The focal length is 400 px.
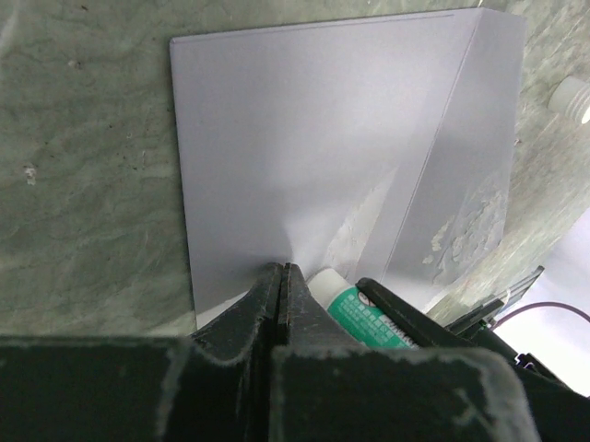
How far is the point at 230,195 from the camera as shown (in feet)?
0.375

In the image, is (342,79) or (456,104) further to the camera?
(456,104)

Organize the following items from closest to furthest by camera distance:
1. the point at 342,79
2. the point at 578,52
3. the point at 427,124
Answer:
the point at 342,79, the point at 427,124, the point at 578,52

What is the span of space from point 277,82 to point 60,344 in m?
0.082

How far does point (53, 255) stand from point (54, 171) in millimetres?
22

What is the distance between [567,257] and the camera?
0.681 metres

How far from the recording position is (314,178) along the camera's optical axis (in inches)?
5.23

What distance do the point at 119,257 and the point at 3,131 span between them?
0.042 metres

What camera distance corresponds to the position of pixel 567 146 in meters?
0.311

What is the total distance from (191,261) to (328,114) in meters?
0.060

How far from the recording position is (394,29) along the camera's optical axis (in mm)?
114

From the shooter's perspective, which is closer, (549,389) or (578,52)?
(549,389)

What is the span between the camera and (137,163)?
0.091 m

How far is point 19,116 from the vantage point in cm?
7.1

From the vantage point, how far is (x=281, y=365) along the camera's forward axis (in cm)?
3.3

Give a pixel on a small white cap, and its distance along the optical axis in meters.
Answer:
(578,98), 0.214 meters

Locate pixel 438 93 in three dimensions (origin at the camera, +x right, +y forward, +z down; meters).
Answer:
(0.054, 0.148, -0.048)

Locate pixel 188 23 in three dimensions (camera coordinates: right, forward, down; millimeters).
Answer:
(-21, 79, -39)
